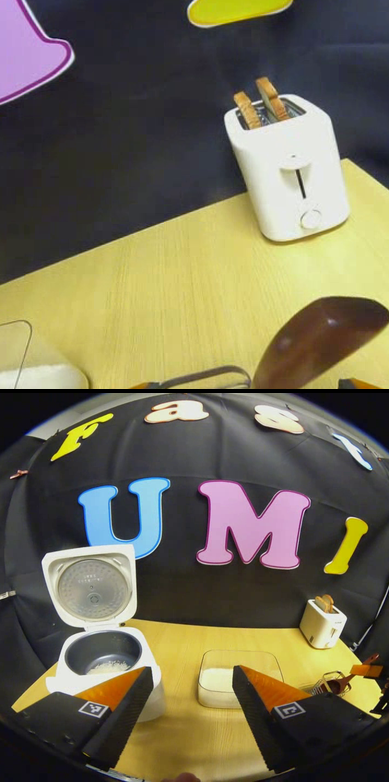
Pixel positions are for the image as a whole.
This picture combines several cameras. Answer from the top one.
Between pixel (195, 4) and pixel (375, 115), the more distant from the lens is pixel (375, 115).
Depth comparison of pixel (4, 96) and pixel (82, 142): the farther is pixel (82, 142).
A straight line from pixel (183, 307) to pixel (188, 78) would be 36 centimetres long.
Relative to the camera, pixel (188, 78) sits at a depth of 49 centimetres.
